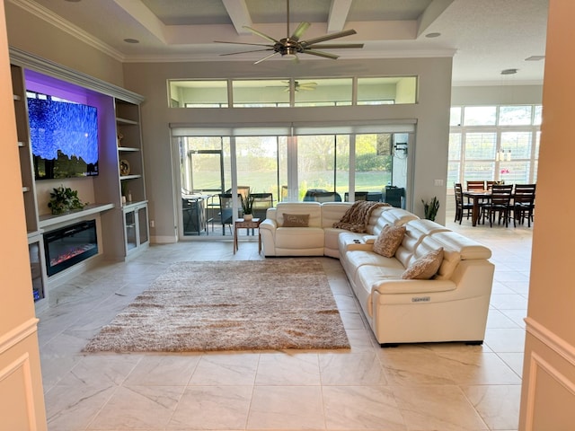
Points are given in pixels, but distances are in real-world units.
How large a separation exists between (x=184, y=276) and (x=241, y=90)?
3840 mm

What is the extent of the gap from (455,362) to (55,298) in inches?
172

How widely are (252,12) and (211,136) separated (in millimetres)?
2388

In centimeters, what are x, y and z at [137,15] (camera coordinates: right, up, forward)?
(-206, 274, 511)

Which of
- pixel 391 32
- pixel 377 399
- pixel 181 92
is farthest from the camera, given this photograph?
pixel 181 92

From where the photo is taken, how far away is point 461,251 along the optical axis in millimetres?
3154

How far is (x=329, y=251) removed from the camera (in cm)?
608

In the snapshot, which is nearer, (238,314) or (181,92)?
(238,314)

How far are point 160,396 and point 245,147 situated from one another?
548 cm

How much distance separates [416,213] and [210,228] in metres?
4.13

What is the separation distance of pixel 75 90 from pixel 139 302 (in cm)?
323

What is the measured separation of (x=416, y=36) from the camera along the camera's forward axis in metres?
6.07

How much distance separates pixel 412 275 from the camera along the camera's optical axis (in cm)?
321

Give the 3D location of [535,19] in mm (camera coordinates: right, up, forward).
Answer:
(3487, 2755, 5227)

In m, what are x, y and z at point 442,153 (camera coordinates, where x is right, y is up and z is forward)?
(2.95, 1.19, 7.09)

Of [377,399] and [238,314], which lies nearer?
[377,399]

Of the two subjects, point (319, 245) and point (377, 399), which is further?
point (319, 245)

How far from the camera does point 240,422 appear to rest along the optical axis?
90.2 inches

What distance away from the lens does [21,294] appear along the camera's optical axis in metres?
1.63

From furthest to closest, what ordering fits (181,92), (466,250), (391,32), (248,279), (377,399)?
1. (181,92)
2. (391,32)
3. (248,279)
4. (466,250)
5. (377,399)

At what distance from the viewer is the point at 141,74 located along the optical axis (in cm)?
697

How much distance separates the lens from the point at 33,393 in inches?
66.9

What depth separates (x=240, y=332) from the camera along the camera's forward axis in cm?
343
